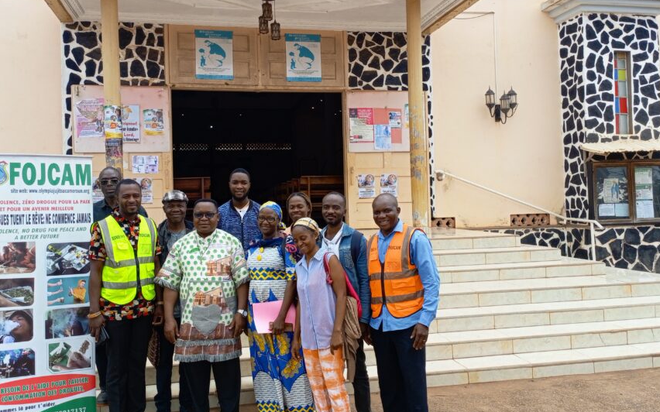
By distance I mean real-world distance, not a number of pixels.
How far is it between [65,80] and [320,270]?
19.5 feet

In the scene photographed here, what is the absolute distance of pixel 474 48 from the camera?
375 inches

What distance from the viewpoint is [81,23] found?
310 inches

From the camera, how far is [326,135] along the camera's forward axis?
12.1m

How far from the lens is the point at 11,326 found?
402 centimetres

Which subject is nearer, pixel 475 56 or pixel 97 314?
pixel 97 314

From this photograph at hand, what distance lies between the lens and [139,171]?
796 cm

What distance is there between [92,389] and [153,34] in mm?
5398

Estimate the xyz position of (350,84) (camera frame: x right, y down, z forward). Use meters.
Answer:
(0.31, -1.83, 8.69)

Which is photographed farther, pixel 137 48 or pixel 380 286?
pixel 137 48

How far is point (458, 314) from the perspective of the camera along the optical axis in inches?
232

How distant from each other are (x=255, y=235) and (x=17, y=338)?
5.85 feet

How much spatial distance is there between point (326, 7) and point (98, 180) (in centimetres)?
440

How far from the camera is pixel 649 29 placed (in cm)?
951

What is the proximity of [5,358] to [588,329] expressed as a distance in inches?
202

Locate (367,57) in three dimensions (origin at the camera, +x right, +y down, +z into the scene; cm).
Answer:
(57, -226, 876)

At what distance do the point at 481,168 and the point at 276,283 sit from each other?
643 cm

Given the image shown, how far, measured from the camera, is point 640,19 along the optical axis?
31.0ft

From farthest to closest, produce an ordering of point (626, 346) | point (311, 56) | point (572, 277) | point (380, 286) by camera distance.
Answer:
point (311, 56)
point (572, 277)
point (626, 346)
point (380, 286)

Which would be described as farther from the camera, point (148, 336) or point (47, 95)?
point (47, 95)

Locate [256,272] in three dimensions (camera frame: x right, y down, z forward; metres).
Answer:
(-0.49, 0.45, 3.93)

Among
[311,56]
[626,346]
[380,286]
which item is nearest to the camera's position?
[380,286]

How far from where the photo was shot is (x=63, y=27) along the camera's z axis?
786 cm
